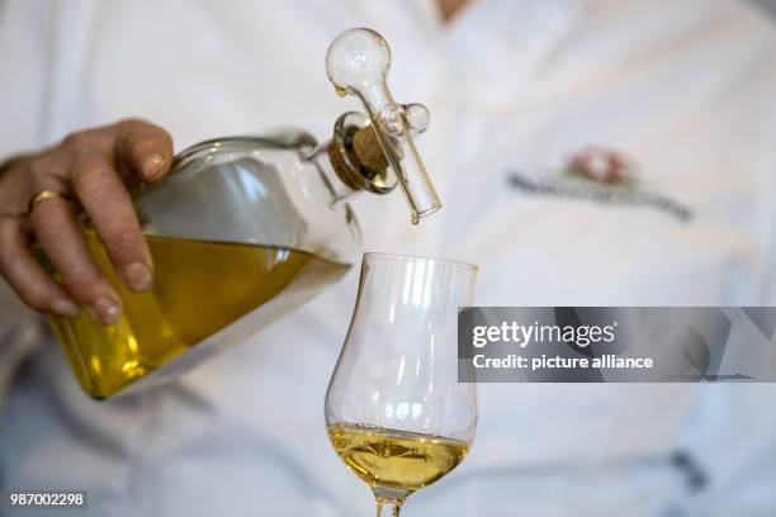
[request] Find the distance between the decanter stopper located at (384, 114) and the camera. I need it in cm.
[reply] 56.5 cm
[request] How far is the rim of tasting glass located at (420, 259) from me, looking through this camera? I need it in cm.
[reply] 57.1 cm
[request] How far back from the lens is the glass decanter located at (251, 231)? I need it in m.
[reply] 0.638 m
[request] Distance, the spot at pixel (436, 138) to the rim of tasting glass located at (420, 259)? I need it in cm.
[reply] 37.3 cm
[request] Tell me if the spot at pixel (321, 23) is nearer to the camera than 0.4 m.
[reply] Nope
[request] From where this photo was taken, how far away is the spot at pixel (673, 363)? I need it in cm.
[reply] 62.9 cm
